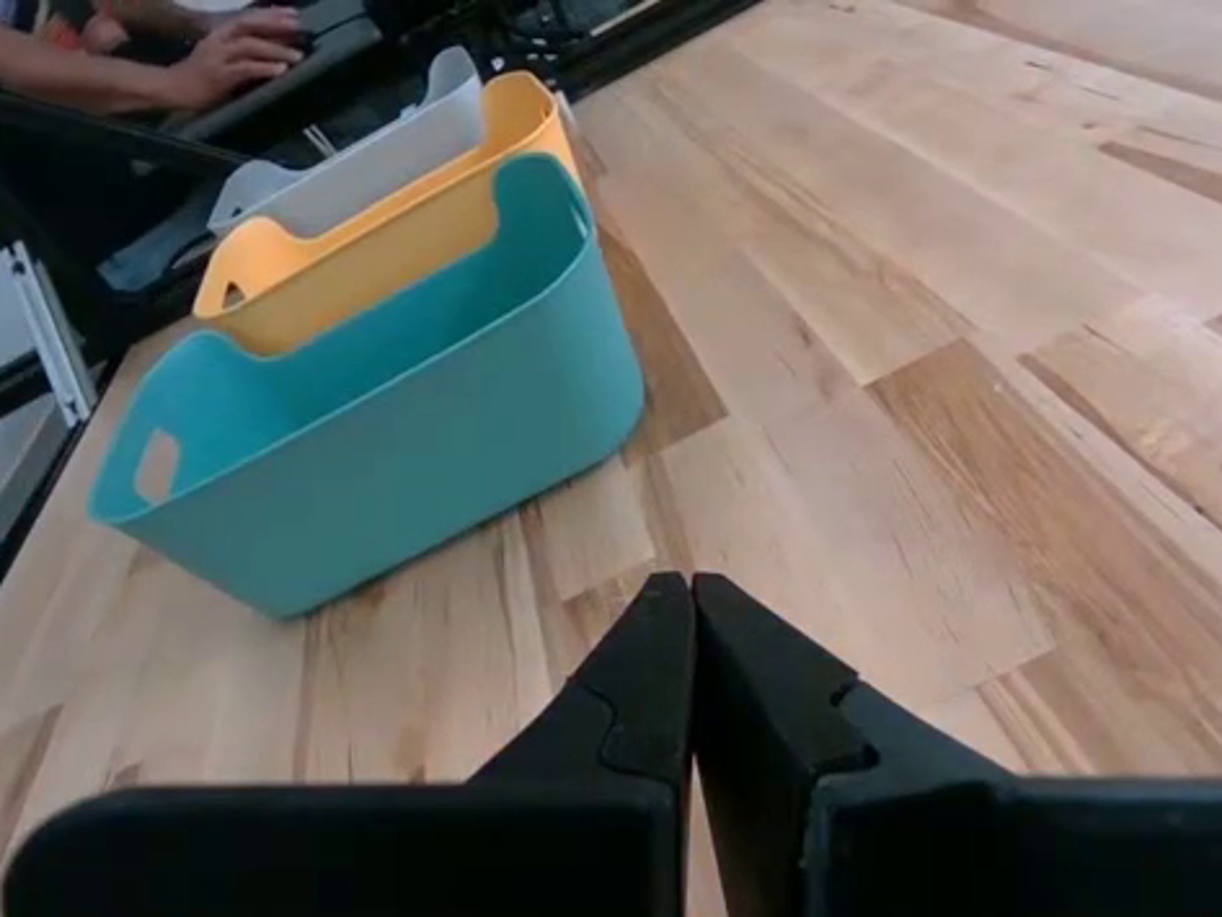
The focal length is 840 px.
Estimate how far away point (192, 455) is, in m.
0.351
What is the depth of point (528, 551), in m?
0.302
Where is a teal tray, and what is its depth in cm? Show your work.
Location: (362, 440)
Opposite edges: (140, 539), (608, 280)
Apparent span = √((608 − 140)² + (539 − 280)²) = 535 px
True span ≈ 17.7 cm
Distance = focal length × true span / apparent span = 840 × 17.7 / 535 = 27.8 cm
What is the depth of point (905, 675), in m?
0.210
